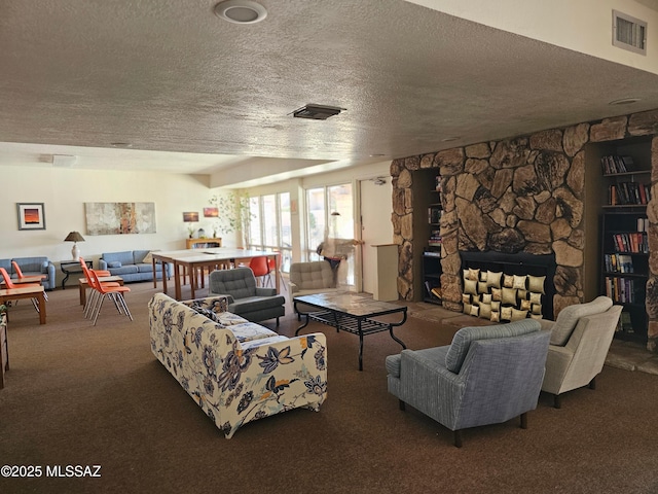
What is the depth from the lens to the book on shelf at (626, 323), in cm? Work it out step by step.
Edge pixels: (627, 311), (627, 333)
True size parallel to the image plane ≈ 22.8 cm
Apparent size = 333 − 311 = 22 px
Focal length ≈ 430 px
Depth = focal length × true size / apparent size = 430 × 22.8 / 22 = 445.6 cm
